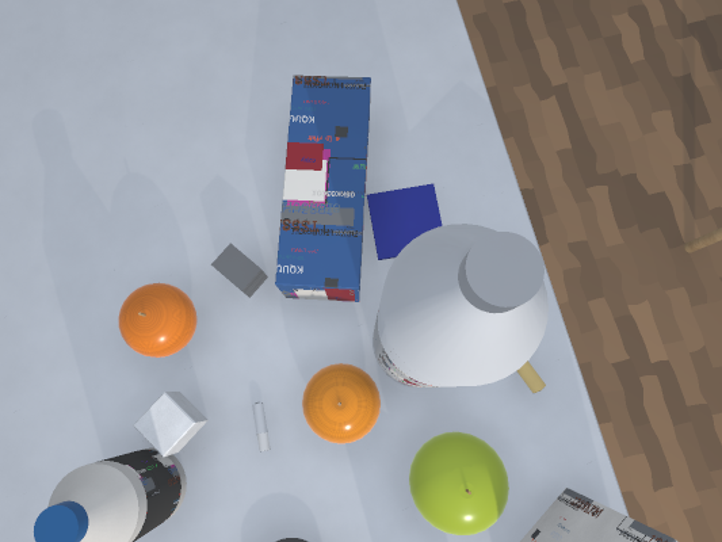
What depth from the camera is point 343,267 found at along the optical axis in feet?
1.477

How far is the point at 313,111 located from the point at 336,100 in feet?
0.078

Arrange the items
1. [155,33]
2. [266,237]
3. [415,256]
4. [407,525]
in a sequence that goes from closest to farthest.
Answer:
[415,256]
[407,525]
[266,237]
[155,33]

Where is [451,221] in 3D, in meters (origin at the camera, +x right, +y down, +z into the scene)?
(0.092, -0.050, 0.533)

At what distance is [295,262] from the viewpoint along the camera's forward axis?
0.451m

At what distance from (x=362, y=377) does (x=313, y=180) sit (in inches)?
7.10

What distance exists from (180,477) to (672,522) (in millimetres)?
1282

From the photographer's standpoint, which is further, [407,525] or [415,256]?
[407,525]

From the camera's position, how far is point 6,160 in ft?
1.800

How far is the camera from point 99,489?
357 millimetres

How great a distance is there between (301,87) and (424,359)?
326mm

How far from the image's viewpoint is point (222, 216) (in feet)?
1.753

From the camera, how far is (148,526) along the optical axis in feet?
1.300

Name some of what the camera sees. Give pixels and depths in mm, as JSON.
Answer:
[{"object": "tile", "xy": [401, 217], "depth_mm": 529}, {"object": "bottle", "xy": [461, 308], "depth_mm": 225}, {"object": "block", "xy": [170, 423], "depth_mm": 448}]

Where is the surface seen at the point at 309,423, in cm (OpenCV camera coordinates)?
(-4.5, 13.2, 44.3)

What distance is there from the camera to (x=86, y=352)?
0.502m

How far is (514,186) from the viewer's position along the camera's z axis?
1.775 feet
